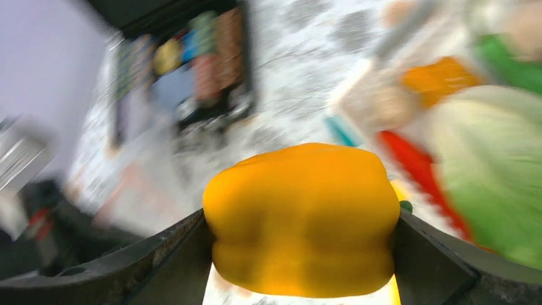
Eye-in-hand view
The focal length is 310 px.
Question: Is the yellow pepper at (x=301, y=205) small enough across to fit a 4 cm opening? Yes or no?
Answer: no

